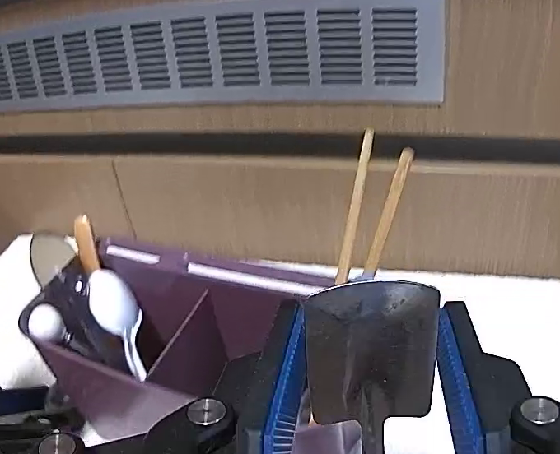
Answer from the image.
Q: Compared to the spot at pixel 557,146, how much farther from the lens is the spot at pixel 2,177 in centimeters?
A: 17.9 cm.
Q: The small shovel-shaped metal spatula at 371,349 and the spot at pixel 63,85: which one is nearer to the camera?
A: The small shovel-shaped metal spatula at 371,349, it seems.
Q: Is the spot at pixel 5,341 in front of the spot at pixel 324,302, as seen from the camera? Reply YES or NO.
A: NO
Q: How much distance separates the camera from the spot at pixel 489,246 in centimeters?
A: 38.2 cm or so.
Q: How far is the small shovel-shaped metal spatula at 371,349 to the spot at pixel 2,177 in centimeters?
A: About 52.1 cm apart.
Q: Is the spot at pixel 46,109 out past 20 cm from the camera? Reply YES or NO.
A: YES
